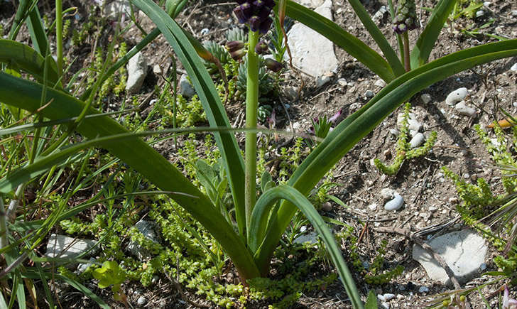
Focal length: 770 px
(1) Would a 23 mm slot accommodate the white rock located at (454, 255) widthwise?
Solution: no
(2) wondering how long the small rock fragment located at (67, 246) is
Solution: 35 mm
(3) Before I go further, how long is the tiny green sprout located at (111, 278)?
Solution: 28 mm
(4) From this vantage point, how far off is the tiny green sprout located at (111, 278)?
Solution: 477 mm
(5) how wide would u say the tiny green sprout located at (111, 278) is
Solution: 18 mm
